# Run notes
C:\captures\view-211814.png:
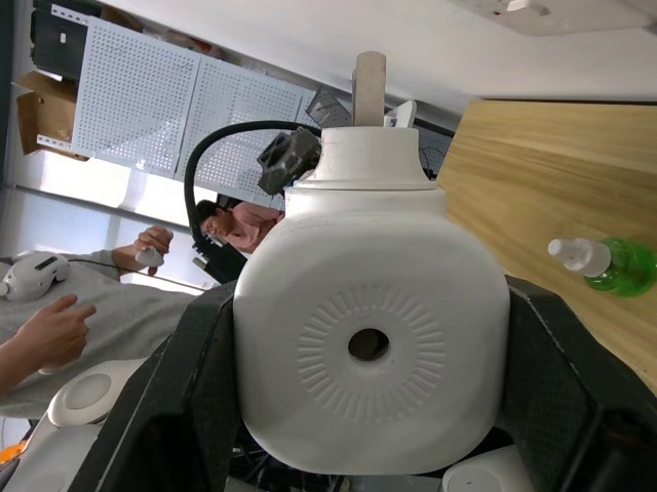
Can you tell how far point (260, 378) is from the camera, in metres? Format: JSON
{"answer_m": 0.079}
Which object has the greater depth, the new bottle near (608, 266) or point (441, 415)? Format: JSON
{"answer": "new bottle near (608, 266)"}
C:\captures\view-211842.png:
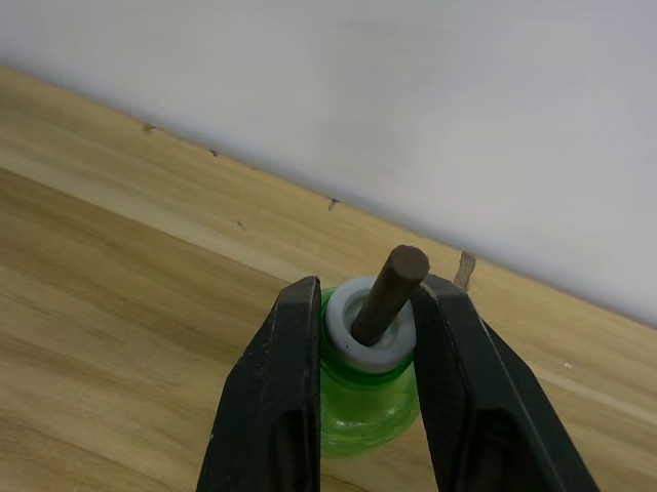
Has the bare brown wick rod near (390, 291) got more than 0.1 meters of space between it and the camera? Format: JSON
{"answer": false}
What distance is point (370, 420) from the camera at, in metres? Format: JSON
{"answer_m": 0.093}
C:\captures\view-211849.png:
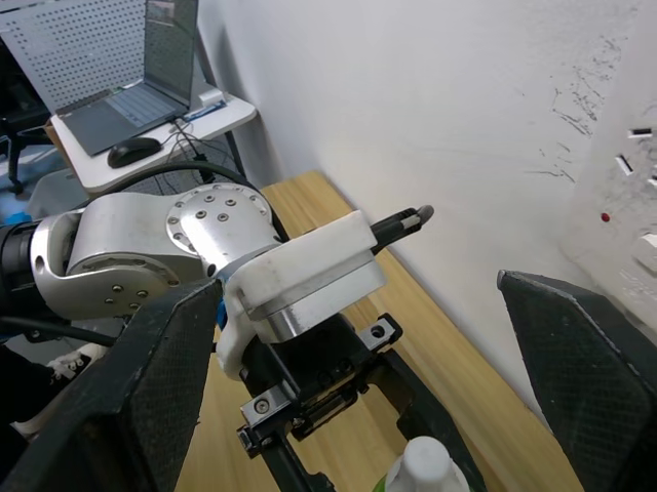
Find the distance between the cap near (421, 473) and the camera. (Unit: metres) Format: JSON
{"answer_m": 0.107}
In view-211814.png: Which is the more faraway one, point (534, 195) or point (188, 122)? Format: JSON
{"answer": "point (188, 122)"}
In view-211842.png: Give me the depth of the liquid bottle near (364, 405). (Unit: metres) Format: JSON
{"answer_m": 0.091}
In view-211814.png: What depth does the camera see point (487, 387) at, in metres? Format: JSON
{"answer_m": 0.080}
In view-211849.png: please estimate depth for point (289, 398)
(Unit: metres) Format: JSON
{"answer_m": 0.149}
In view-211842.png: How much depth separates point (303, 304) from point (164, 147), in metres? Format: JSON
{"answer_m": 0.110}
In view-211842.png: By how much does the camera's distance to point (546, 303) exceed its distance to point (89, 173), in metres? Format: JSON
{"answer_m": 0.029}
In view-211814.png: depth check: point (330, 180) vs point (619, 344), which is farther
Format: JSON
{"answer": "point (619, 344)"}
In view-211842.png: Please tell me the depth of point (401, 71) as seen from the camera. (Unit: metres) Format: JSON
{"answer_m": 0.164}
